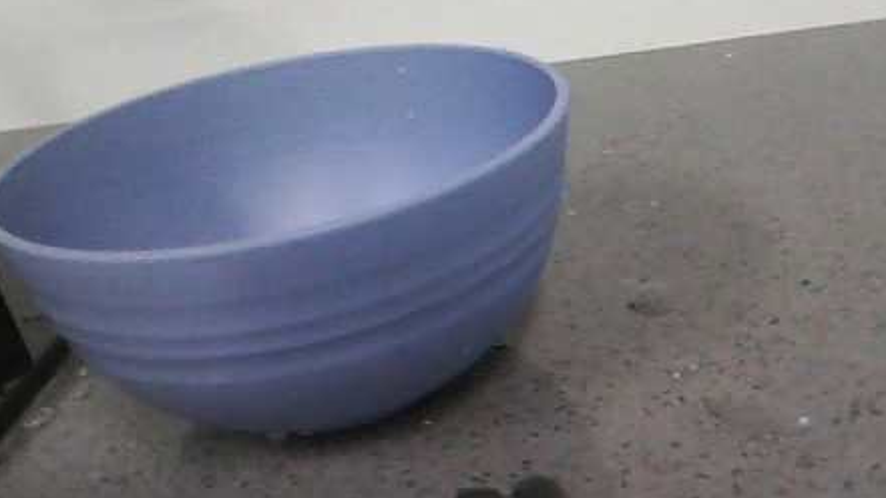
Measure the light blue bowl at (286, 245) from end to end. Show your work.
Actual size ≈ 11.9 cm
Endpoints: (35, 300), (559, 195)
Size in the image = sqrt((559 - 35)^2 + (300 - 195)^2) = 534 px
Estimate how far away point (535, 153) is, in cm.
21.8
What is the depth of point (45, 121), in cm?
58.5
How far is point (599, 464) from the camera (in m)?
0.233
